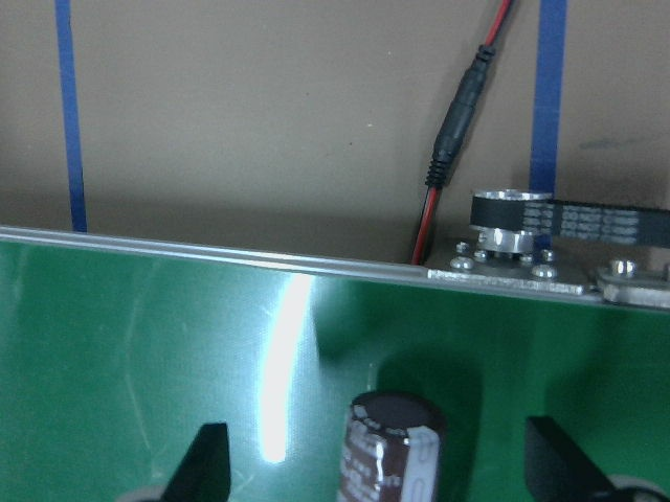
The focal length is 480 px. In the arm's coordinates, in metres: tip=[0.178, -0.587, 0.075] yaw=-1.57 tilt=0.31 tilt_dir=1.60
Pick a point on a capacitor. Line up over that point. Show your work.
Capacitor: pixel (389, 464)
Spot straight below the gripper: (374, 429)
Gap right in the picture ≈ 0.009 m
Gap up in the picture ≈ -0.002 m
Picture right, in the arm's axes = (cos(yaw), sin(yaw)) = (cos(-1.57), sin(-1.57)) = (0.001, -1.000)
Picture up, in the arm's axes = (-sin(yaw), cos(yaw)) = (1.000, 0.001)
Move = gap right × picture right + gap up × picture up = 0.009 × (0.001, -1.000) + (-0.002) × (1.000, 0.001) = (-0.002, -0.009) m
Target = tip + move = (0.178, -0.587) + (-0.002, -0.009) = (0.176, -0.596) m
Length of the move = √((-0.002)² + (-0.009)²) = 0.009 m
Lined up already (within 0.02 m)? 0.009 < 0.02, so yes
